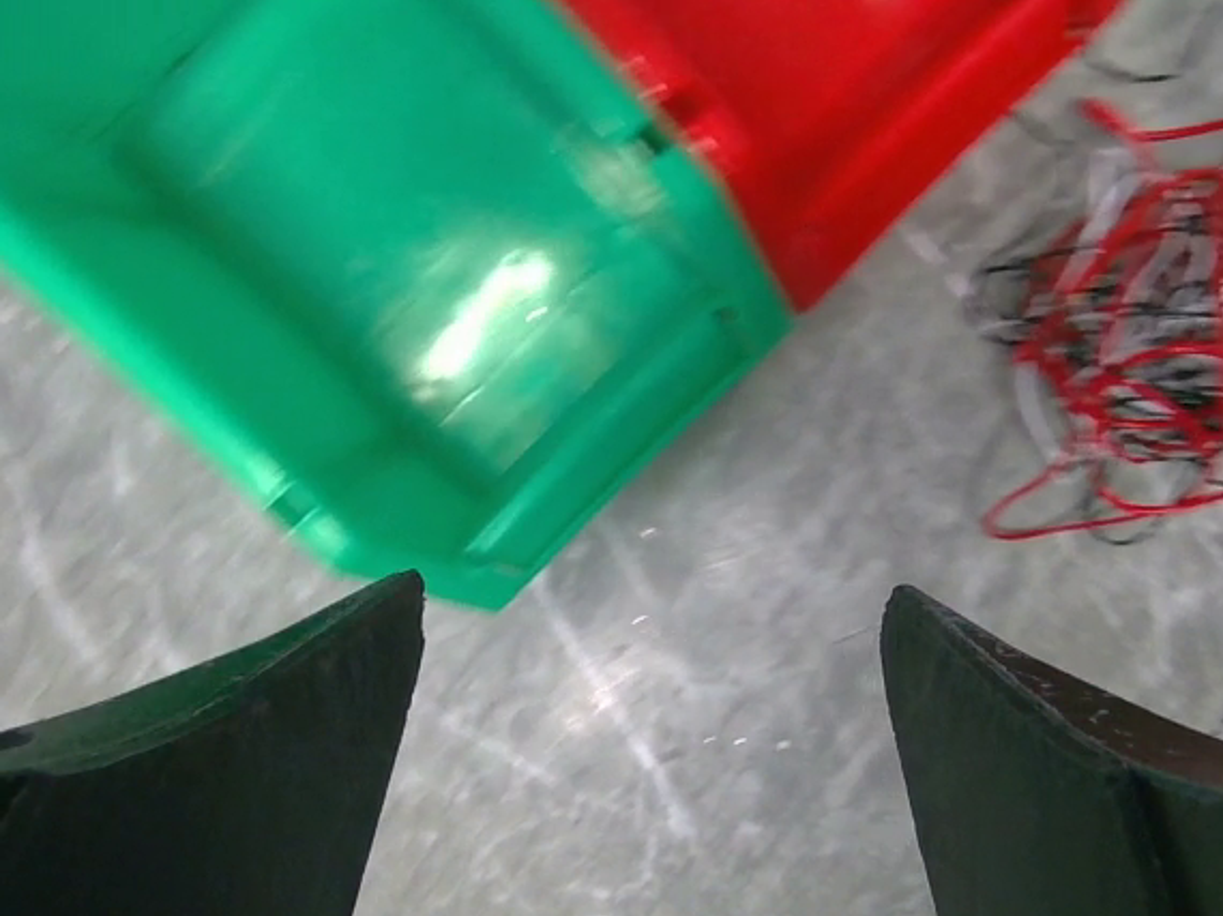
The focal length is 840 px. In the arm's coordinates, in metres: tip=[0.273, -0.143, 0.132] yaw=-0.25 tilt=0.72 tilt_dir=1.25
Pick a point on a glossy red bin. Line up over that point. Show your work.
Glossy red bin: pixel (827, 97)
Spot straight below the gripper: (644, 492)
Offset right in the image: about 0.053 m
Offset up in the image: about 0.120 m
Image right, in the arm's axes = (cos(yaw), sin(yaw)) = (cos(-0.25), sin(-0.25)) = (0.969, -0.247)
Image up, in the arm's axes = (-sin(yaw), cos(yaw)) = (0.247, 0.969)
Move = offset right * image right + offset up * image up = 0.053 * (0.969, -0.247) + 0.120 * (0.247, 0.969) = (0.081, 0.103) m
Target = tip + move = (0.273, -0.143) + (0.081, 0.103) = (0.354, -0.040) m
Distance to move = sqrt(0.081^2 + 0.103^2) = 0.131 m
Lined up to begin with (within 0.02 m)? 0.131 >= 0.02, so no
